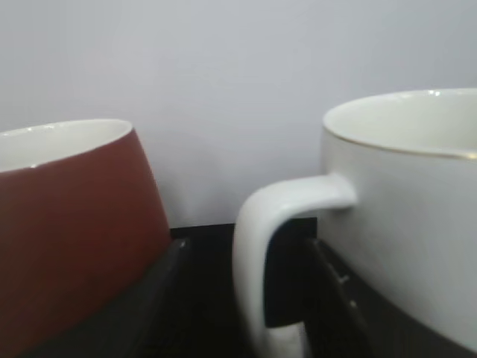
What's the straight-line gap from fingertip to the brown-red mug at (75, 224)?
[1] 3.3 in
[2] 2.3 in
[2]
